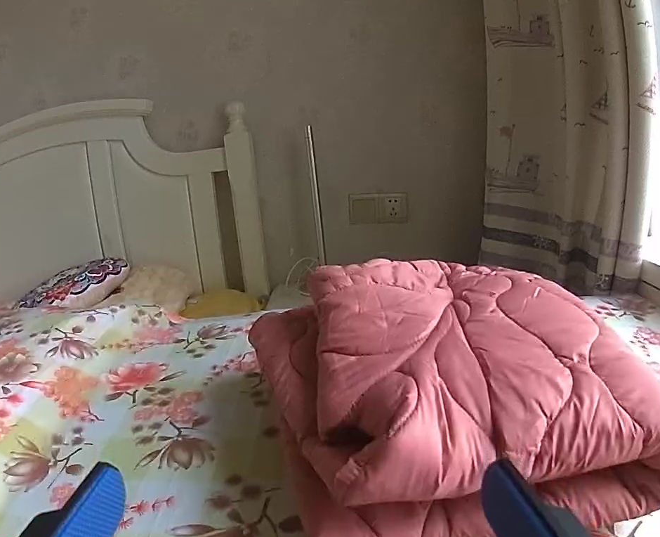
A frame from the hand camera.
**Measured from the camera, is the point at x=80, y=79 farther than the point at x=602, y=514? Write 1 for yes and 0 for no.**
1

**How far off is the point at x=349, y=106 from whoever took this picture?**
Roughly 119.3 centimetres.

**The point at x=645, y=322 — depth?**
Roughly 50.4 centimetres.

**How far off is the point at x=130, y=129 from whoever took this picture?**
Roughly 115.5 centimetres.

